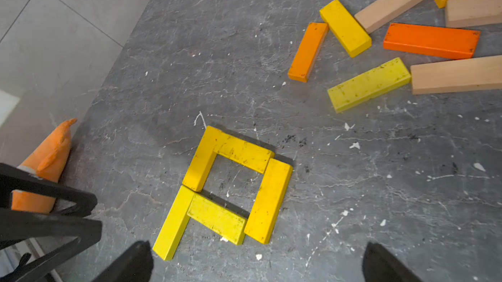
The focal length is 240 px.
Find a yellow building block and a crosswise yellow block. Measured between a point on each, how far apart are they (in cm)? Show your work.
Yellow building block: at (348, 31), depth ≈ 33.0 cm
Crosswise yellow block: at (216, 218), depth ≈ 31.3 cm
Offset across the image ≈ 29.2 cm
Depth offset = 33.0 - 31.3 = 1.7 cm
Straight-line distance = sqrt(offset across the image^2 + depth offset^2) = sqrt(29.2^2 + 1.7^2) = 29.2 cm
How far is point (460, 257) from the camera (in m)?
0.21
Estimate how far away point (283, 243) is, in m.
0.28
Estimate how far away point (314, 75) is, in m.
0.34
